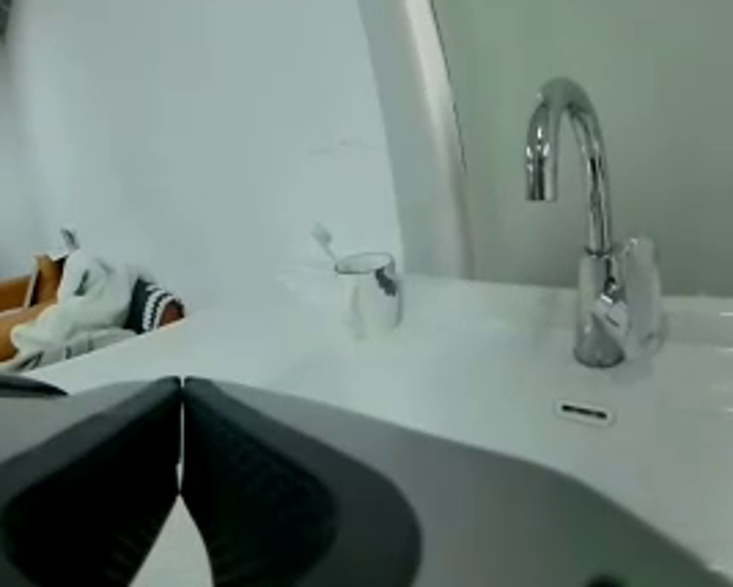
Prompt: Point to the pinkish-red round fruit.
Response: I can't tell, because I don't see any pinkish-red round fruit.

Prompt: Estimate the distance from the camera to point (325, 316). Tell me briefly.
Response: Somewhere near 25.4 inches.

Prompt: I want the one farther from the camera, point (1, 80) or point (259, 212). Tell me briefly.
Response: Point (1, 80), by depth.

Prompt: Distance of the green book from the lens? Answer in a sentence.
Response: I can't tell, because I don't see any green book.

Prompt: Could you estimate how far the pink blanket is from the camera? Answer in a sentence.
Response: This photo doesn't show any pink blanket.

